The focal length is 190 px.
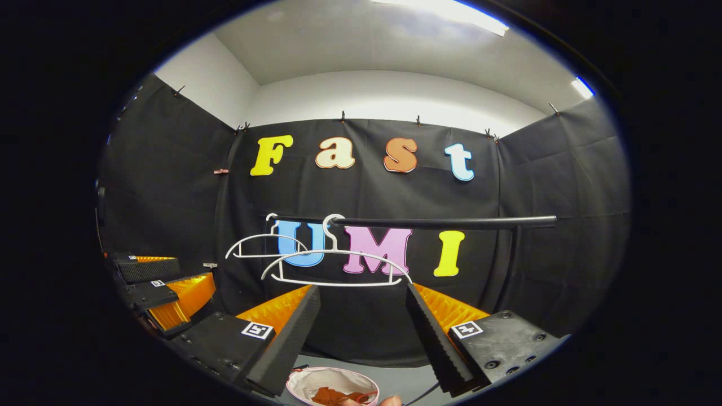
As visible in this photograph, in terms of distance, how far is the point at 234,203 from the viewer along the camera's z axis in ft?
3.206

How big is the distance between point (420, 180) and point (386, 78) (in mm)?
1435

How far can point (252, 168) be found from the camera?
1.010 m

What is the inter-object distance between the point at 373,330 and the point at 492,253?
92.6 centimetres

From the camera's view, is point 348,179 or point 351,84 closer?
point 348,179

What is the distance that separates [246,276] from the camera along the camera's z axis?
89.4 centimetres

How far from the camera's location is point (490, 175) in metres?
0.983

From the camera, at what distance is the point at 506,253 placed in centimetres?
83.7

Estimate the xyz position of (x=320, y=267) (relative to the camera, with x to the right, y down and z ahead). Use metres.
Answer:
(-0.241, 0.380, 0.949)

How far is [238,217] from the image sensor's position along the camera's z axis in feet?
3.179

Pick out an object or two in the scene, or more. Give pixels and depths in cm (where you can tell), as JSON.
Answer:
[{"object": "hamper", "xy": [331, 384]}, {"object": "rail", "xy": [445, 223], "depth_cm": 25.0}]

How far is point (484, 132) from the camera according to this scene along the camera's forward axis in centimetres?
120.2

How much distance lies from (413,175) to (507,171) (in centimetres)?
70.1

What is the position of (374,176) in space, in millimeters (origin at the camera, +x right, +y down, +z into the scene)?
(64, -200, 1005)

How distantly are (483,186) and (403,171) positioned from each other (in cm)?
54.9

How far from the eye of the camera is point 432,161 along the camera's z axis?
1019 millimetres
